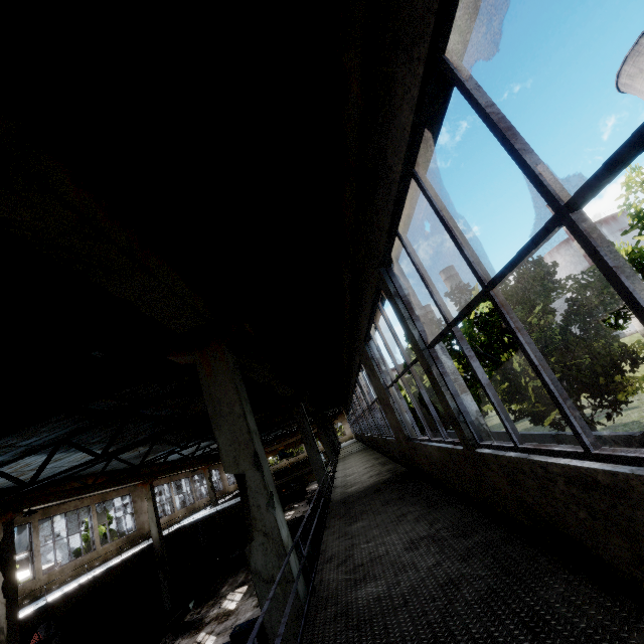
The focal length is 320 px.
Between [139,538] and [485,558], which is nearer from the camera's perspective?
[485,558]

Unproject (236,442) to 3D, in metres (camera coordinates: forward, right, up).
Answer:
(4.33, -1.14, -1.62)

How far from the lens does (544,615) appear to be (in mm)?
2311

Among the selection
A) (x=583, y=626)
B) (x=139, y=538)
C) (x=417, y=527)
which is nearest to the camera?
(x=583, y=626)

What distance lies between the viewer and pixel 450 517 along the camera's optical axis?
475 centimetres

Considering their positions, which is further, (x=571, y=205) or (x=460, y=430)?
(x=460, y=430)

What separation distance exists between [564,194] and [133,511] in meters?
30.8

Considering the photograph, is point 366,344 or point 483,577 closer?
point 483,577

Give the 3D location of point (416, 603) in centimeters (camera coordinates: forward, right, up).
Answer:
(307, 90, -268)

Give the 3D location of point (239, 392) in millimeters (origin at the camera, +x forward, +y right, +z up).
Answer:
(4629, -1179, -1020)

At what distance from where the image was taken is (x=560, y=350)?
1452cm

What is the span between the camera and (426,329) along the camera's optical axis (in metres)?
4.35

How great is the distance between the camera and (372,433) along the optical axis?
1702 cm

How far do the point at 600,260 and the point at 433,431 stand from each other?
24890 millimetres

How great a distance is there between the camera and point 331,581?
4.30 metres

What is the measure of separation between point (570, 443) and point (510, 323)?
9.68m

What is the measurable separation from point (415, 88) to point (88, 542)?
56.3 metres

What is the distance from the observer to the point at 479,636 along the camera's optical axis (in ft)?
7.77

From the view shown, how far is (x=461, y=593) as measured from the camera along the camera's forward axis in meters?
2.94

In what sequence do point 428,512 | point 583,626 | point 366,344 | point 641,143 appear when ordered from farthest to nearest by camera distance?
1. point 366,344
2. point 428,512
3. point 583,626
4. point 641,143

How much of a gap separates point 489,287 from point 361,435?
27.4m

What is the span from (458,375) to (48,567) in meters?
55.3

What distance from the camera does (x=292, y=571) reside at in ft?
12.6
